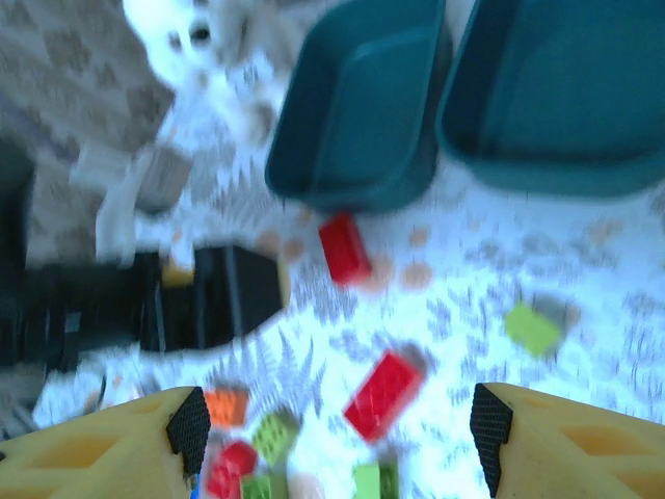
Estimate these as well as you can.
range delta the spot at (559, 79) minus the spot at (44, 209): -0.304 m.
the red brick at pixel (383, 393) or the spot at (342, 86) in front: The red brick at pixel (383, 393).
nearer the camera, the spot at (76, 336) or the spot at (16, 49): The spot at (76, 336).
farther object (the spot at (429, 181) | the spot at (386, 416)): The spot at (429, 181).
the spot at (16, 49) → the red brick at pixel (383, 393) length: 0.708 m.
